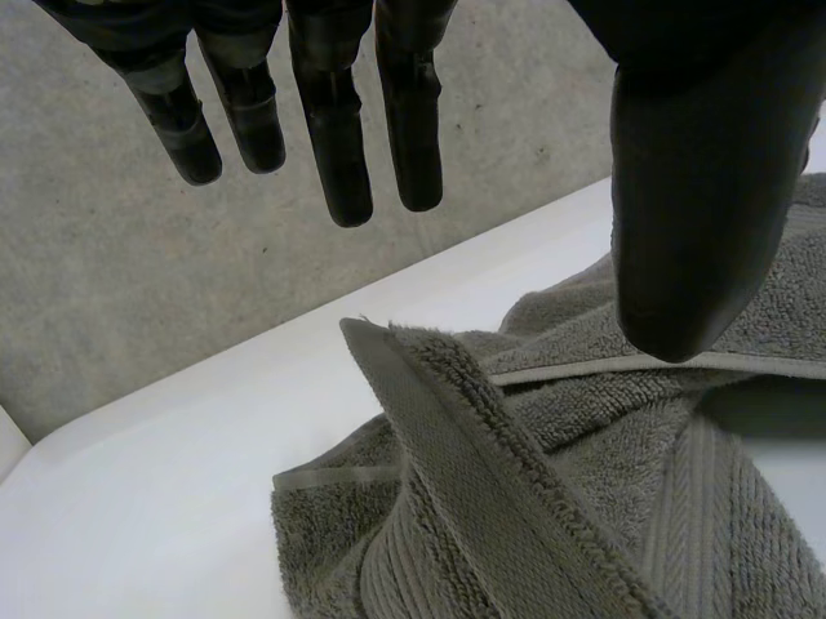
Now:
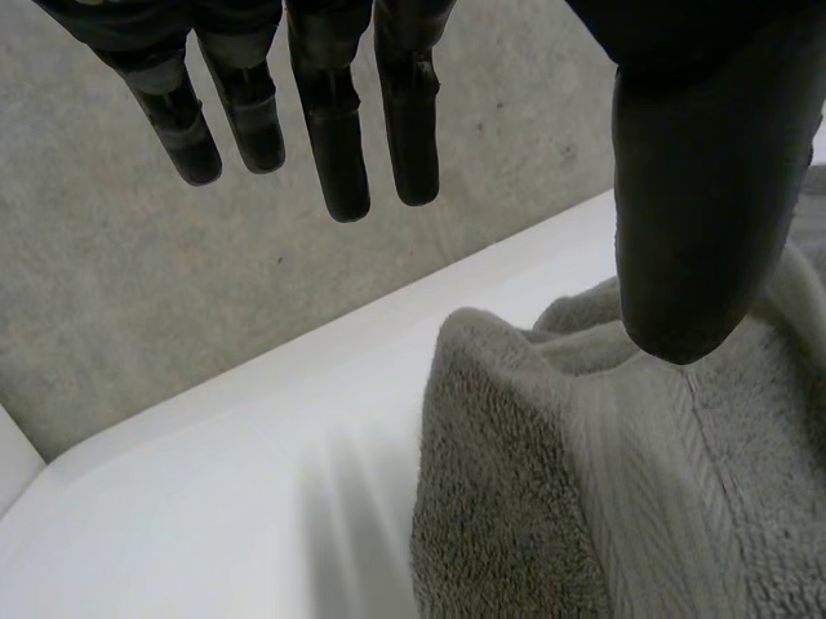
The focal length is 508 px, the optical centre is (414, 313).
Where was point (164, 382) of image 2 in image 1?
[149, 366]
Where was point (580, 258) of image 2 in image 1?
[550, 254]
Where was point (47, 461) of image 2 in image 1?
[32, 442]
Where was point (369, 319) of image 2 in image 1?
[351, 307]
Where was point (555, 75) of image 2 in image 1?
[532, 78]
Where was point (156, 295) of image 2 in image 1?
[143, 282]
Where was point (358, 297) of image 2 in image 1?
[339, 286]
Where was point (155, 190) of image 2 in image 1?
[143, 178]
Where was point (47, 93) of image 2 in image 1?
[34, 79]
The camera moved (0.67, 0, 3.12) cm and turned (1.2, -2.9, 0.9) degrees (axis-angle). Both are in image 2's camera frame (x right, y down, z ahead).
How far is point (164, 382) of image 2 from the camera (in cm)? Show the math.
In image 1: (149, 366)
Lens distortion: small
With the camera's turn undone = (149, 366) rotated by (-1.2, 2.9, -0.9) degrees = (181, 379)
Parallax in x = 181 - 164 = 17 px
Pixels from centre = 181 - 414 = -233 px
Depth = (focal length * move right - pixels from centre * move ahead) / parallax = (508 * 0.67 - (-233) * 3.12) / 17 = (340.36 - (-726.96)) / 17 = 1067.32 / 17 = 62.8 cm
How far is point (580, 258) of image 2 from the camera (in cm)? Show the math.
In image 1: (550, 254)
Lens distortion: small
With the camera's turn undone = (550, 254) rotated by (-1.2, 2.9, -0.9) degrees = (577, 262)
Parallax in y = 262 - 258 = 4 px, too small to triangulate
Depth: about 50.1 cm
